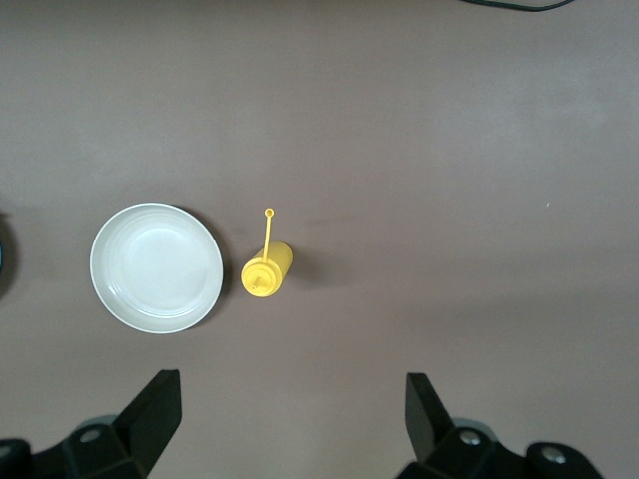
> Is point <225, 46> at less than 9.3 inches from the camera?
Nope.
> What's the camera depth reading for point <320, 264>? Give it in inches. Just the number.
23.2
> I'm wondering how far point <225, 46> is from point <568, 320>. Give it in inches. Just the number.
26.1
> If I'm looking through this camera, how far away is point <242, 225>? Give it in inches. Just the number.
23.0
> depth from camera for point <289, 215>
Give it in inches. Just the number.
22.9
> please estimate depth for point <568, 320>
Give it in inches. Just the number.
23.6
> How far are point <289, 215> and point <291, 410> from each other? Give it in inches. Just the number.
12.5
